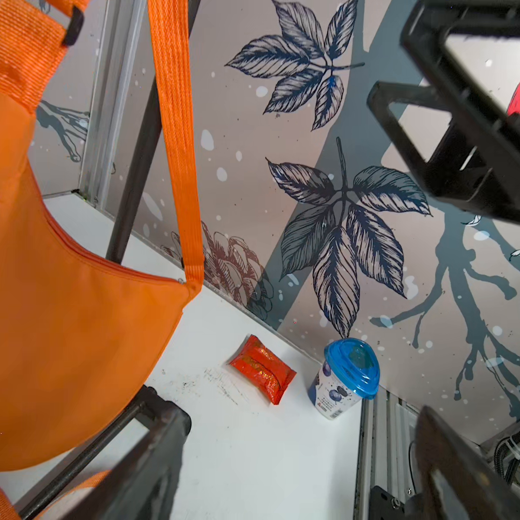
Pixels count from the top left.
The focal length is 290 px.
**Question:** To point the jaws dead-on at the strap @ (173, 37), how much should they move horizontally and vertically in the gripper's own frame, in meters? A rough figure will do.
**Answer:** In the gripper frame, pointing the fingers straight at the strap @ (173, 37) calls for a shift of 0.07 m to the left and 0.12 m up.

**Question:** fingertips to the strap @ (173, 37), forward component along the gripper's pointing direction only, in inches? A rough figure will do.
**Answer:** 6 in more.

